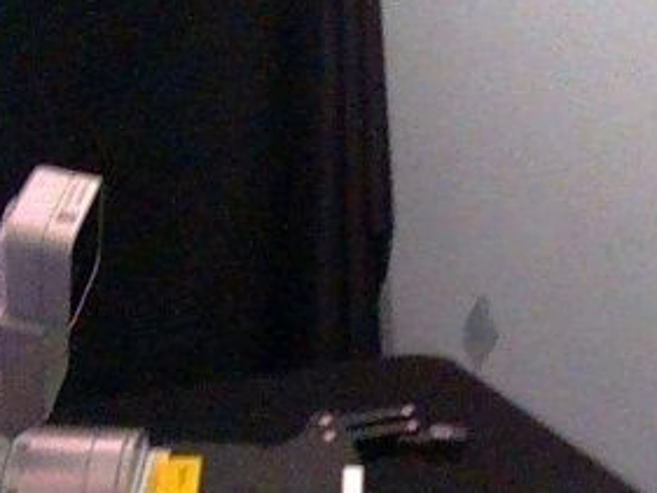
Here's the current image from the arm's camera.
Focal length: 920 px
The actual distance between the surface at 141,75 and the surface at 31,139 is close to 12 cm.
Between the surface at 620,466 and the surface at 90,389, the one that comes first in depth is the surface at 620,466.
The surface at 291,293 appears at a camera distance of 107 cm.
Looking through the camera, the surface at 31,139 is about 95 cm away.
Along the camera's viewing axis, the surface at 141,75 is 97 cm out.
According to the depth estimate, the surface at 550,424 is 76 cm from the camera.
